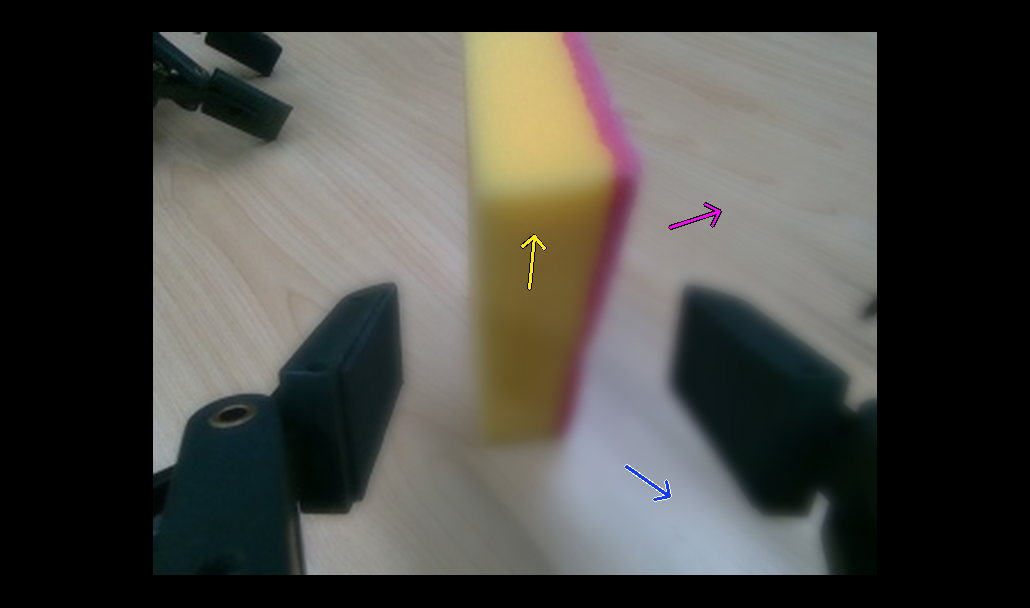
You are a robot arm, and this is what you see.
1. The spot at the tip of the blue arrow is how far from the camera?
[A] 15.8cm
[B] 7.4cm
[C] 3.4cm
[A]
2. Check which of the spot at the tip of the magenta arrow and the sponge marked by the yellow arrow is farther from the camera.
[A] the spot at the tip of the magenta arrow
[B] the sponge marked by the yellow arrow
[A]
